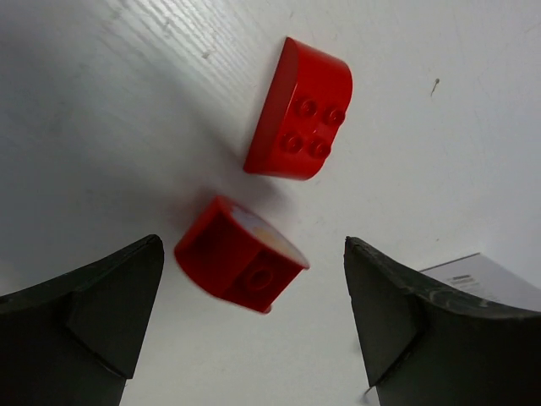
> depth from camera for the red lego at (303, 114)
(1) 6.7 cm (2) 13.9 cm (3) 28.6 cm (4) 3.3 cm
2
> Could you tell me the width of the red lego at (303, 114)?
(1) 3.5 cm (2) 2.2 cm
1
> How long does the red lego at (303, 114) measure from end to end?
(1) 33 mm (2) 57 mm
2
